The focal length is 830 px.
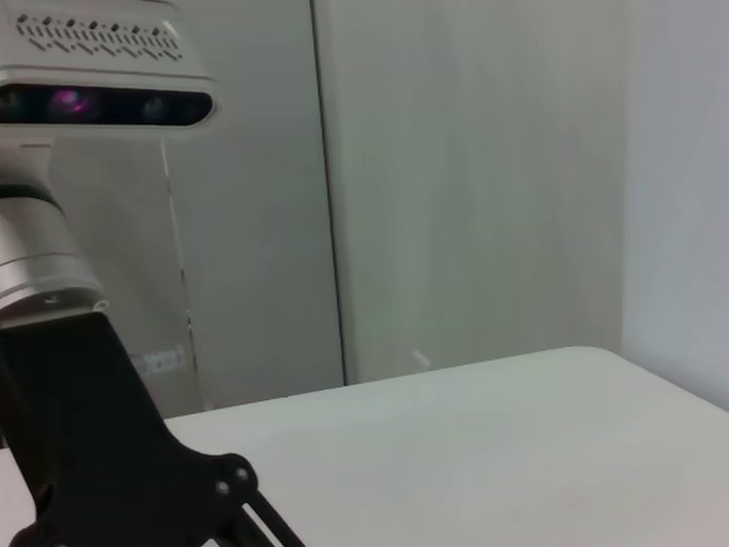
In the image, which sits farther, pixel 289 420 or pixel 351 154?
pixel 351 154

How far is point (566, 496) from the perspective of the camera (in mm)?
530

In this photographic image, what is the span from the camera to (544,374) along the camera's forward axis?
0.73 metres

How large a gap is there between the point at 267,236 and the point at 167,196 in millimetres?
278

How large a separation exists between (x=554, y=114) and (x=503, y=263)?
29.1 centimetres

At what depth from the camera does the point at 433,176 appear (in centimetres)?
157.8

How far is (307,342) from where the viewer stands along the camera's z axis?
2357 millimetres

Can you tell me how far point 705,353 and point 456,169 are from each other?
0.87 meters

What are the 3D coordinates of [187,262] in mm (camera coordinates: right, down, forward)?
(-468, -29, 2206)

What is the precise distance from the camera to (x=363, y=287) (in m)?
2.10

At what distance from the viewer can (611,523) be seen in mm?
499

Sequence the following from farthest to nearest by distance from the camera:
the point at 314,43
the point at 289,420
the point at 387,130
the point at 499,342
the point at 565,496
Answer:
1. the point at 314,43
2. the point at 387,130
3. the point at 499,342
4. the point at 289,420
5. the point at 565,496

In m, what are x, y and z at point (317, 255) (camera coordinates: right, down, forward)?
(-0.130, -0.049, 2.289)

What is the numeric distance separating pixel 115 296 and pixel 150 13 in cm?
198.2

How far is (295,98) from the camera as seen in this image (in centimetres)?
214.6

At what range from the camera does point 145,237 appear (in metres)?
2.16

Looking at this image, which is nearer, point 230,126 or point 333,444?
point 333,444

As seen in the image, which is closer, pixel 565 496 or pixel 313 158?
pixel 565 496

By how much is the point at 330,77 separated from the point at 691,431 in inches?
63.11

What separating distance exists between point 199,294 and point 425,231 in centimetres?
82.0

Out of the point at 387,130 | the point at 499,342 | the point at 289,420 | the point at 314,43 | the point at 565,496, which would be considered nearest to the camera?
the point at 565,496

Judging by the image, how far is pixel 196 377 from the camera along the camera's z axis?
2.31 metres

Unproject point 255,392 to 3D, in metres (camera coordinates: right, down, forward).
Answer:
(-0.310, 0.340, 2.362)
